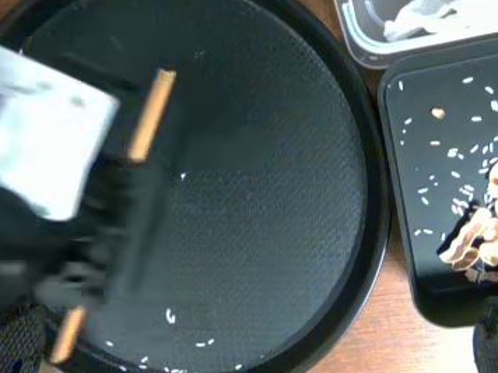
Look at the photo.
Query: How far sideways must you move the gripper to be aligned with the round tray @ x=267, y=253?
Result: Right 0.008 m.
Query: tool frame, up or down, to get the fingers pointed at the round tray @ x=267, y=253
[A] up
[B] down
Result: B
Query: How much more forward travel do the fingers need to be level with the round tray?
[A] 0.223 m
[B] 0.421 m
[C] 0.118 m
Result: A
